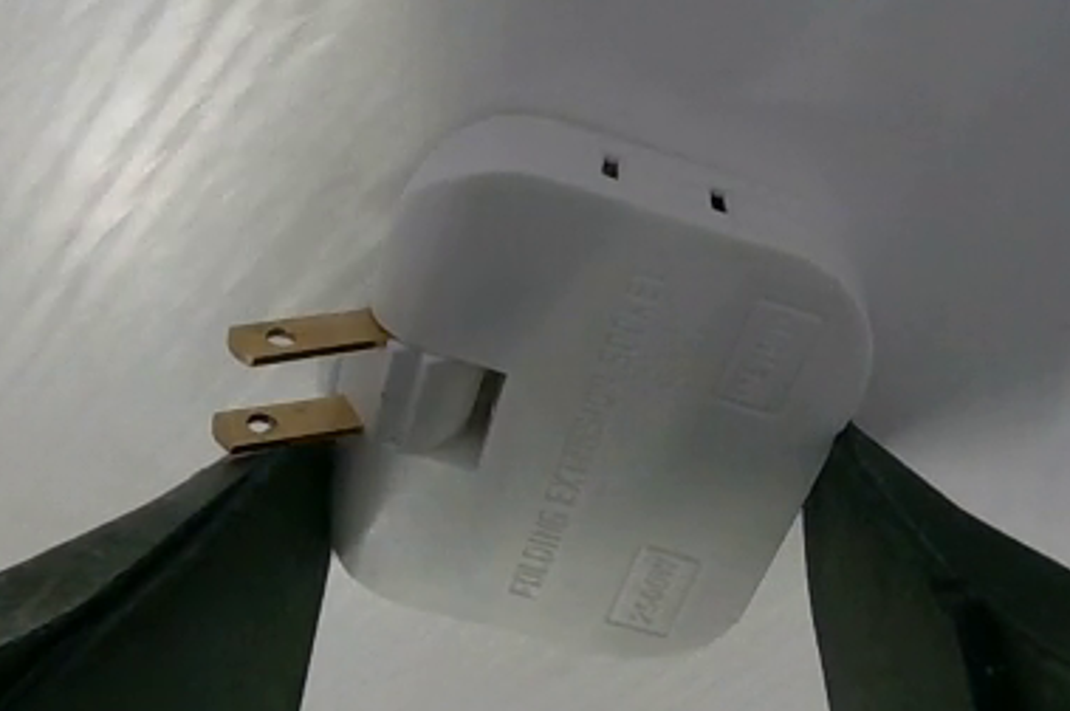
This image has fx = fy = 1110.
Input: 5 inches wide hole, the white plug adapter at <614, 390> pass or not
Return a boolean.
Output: True
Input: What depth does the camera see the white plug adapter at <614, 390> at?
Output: Its depth is about 125 millimeters.
